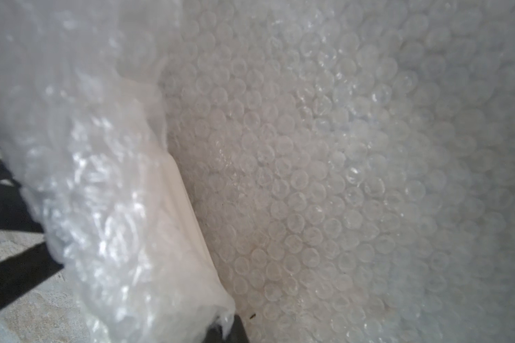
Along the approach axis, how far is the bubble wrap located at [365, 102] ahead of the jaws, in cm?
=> 7.0 centimeters
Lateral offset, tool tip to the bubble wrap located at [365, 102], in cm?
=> right: 7.5 centimeters
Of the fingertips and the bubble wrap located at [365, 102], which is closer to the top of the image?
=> the bubble wrap located at [365, 102]
